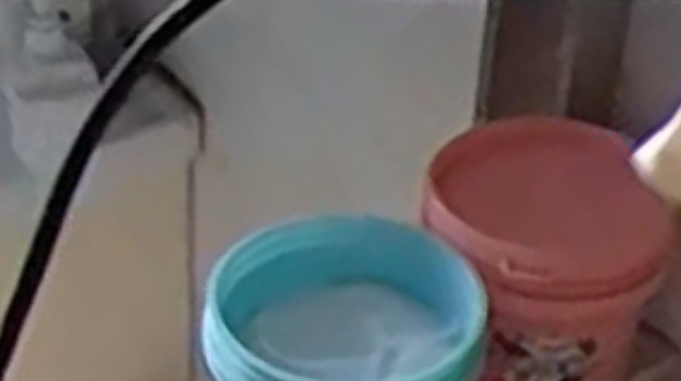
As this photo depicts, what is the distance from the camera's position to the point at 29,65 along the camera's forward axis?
1160mm

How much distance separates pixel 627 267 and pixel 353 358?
13.9 cm

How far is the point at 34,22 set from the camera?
3.525 feet

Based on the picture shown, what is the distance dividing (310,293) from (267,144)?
0.469m

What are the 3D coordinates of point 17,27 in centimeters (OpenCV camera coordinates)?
(-22.3, -11.3, 109.8)

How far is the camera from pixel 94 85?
3.776 feet

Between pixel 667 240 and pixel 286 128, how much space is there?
0.498m

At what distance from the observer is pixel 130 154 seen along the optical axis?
3.795 feet

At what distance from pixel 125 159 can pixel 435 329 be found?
502 mm

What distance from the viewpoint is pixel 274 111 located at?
1.157m

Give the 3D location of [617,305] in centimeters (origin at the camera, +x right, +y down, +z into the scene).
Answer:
(13.3, 5.5, 73.3)

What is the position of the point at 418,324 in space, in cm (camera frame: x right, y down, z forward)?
(3.6, 6.3, 72.2)

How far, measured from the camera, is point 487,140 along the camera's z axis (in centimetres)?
78.4

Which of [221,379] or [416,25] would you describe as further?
[416,25]

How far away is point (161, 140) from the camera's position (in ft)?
3.812

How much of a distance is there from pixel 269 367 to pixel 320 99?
0.504 meters

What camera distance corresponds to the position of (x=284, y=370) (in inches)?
26.37

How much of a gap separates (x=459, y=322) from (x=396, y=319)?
0.033 meters

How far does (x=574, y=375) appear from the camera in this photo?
2.446ft
